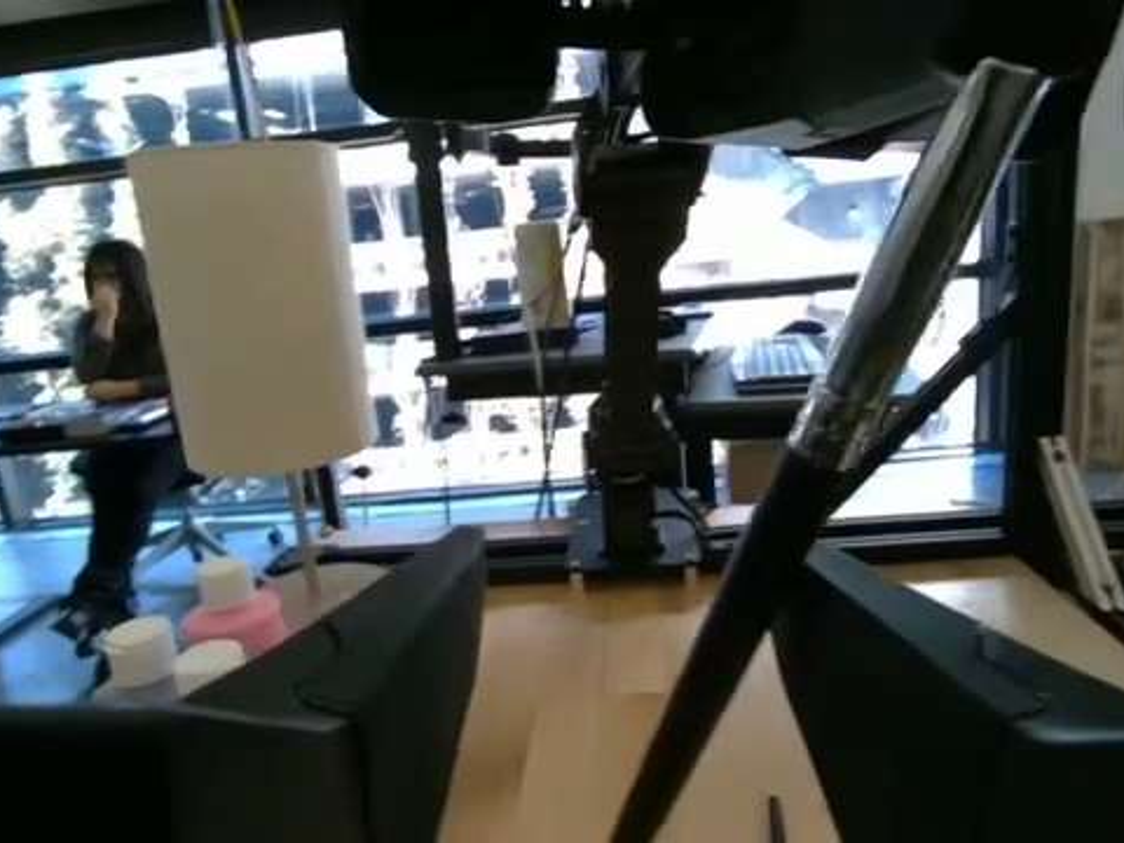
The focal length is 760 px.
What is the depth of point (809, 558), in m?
0.092
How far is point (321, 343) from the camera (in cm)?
58.5
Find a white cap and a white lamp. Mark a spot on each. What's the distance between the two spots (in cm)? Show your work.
White cap: at (141, 640), depth: about 34.0 cm
White lamp: at (242, 202), depth: about 54.6 cm
Offset in the image plane: about 26.2 cm
Depth offset = 54.6 - 34.0 = 20.6 cm
Distance = sqrt(offset in the image plane^2 + depth offset^2) = sqrt(26.2^2 + 20.6^2) = 33.3 cm
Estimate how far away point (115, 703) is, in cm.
33.3
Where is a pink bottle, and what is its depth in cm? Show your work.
Location: (235, 617)
Opposite edges: (203, 599), (283, 617)
Size in pixels = sqrt((283 - 203)^2 + (617 - 599)^2) = 82 px
Real size: about 4.3 cm
Distance = focal length * real size / size in pixels = 760 * 4.3 / 82 = 39.9 cm
